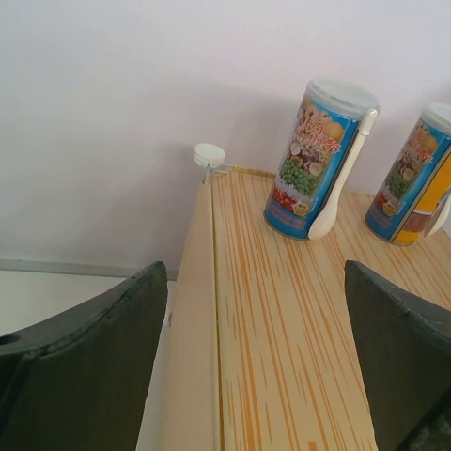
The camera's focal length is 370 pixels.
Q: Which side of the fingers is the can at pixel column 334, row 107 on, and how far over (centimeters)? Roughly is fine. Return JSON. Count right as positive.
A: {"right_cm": 6}
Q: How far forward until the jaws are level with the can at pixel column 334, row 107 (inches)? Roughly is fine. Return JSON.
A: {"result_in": 7}
